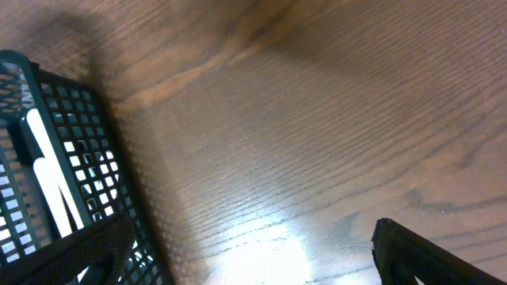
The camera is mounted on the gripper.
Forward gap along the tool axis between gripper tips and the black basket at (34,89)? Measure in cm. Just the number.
11.3
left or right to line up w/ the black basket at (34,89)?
left
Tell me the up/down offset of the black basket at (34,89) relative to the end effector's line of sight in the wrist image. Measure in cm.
up by 2.8
